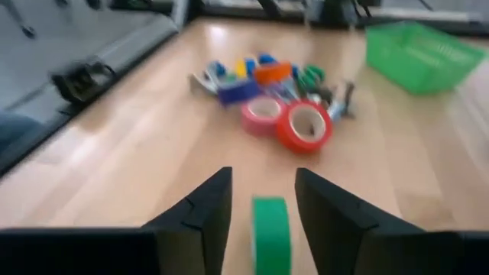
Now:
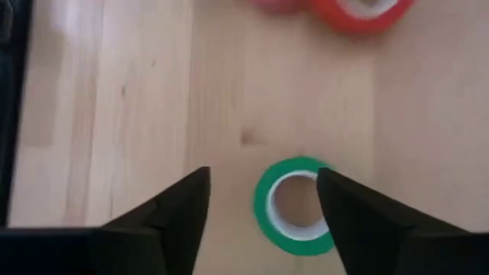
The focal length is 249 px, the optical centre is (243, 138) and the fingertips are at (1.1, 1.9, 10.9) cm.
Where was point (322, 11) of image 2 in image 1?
[282, 131]
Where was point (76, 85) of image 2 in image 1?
[106, 136]
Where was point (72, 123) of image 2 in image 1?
[88, 155]
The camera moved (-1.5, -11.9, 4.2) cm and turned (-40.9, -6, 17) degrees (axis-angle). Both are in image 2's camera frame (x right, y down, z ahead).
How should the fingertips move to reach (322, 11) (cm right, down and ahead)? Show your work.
In image 1: (282, 131)
Lens distortion: small
Without the rotation = (282, 131) rotated by (40.9, 6, -17) degrees = (291, -115)
Shift in y = -115 - 11 = -126 px
Pixels from centre = -115 - 138 = -253 px
Depth = (focal length * move down - pixels from centre * move ahead) / shift = (249 * (-11.9) - (-253) * 4.2) / (-126) = (-2963.1 - (-1062.6)) / (-126) = -1900.5 / (-126) = 15.1 cm
Right of the camera = (x - centre x) * depth / focal length = (322 - 243) * 15.1 / 249 = 4.8 cm
Down from the camera = (y - centre y) * depth / focal length = (11 - 138) * 15.1 / 249 = -7.7 cm
Offset = (right, down, depth) - fingertips = (4.8, -7.7, 15.1) - (1.1, 1.9, 10.9) = (3.7, -9.6, 4.2) cm
Between the fingers? no
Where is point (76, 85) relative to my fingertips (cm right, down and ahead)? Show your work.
In image 1: (106, 136)
Lens distortion: small
Without the rotation = (106, 136) rotated by (40.9, 6, -17) degrees = (88, -18)
Shift in y = -18 - 85 = -103 px
Pixels from centre = -18 - 138 = -156 px
Depth = (focal length * move down - pixels from centre * move ahead) / shift = (249 * (-11.9) - (-156) * 4.2) / (-103) = (-2963.1 - (-655.2)) / (-103) = -2307.9 / (-103) = 22.4 cm
Right of the camera ≈ -15.3 cm
Down from the camera ≈ -4.7 cm
Offset = (right, down, depth) - fingertips = (-15.3, -4.7, 22.4) - (1.1, 1.9, 10.9) = (-16.4, -6.6, 11.5) cm
Between the fingers? no
